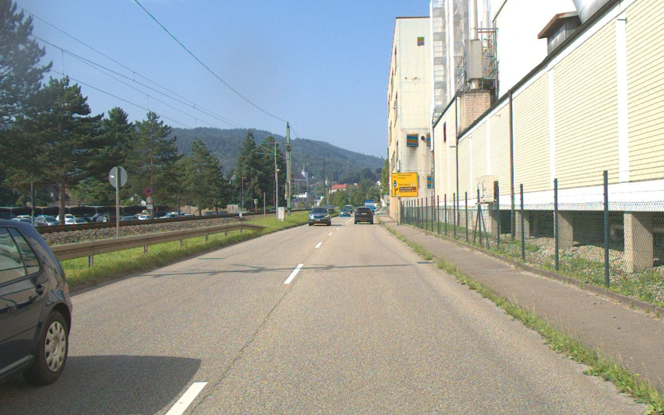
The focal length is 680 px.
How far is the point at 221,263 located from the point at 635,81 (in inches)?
464

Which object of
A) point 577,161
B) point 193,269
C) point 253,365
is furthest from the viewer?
point 193,269

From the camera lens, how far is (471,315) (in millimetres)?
9800

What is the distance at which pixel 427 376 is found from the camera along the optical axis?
20.5 feet

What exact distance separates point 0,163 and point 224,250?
116ft

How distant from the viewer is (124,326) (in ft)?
29.8

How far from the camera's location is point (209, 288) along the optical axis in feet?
43.1

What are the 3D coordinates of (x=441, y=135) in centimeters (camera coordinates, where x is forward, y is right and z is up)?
(4739, 769, 483)

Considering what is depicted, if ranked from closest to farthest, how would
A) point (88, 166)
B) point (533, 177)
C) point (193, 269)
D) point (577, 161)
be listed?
point (577, 161) → point (193, 269) → point (533, 177) → point (88, 166)

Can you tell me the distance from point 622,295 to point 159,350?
21.9 feet

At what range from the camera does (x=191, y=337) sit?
8.29 metres

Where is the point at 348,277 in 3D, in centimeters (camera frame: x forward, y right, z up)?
(1539, 38, -150)

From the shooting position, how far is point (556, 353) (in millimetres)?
7187

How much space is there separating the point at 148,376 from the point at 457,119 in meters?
32.8

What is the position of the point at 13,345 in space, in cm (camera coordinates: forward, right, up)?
(523, -239, -99)

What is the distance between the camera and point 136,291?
42.2 feet

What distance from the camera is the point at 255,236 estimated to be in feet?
114

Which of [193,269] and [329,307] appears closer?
[329,307]

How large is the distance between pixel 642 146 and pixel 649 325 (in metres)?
4.50

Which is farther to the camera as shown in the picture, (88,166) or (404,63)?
(404,63)

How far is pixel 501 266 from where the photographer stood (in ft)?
55.1

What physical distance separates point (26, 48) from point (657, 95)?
4490 cm
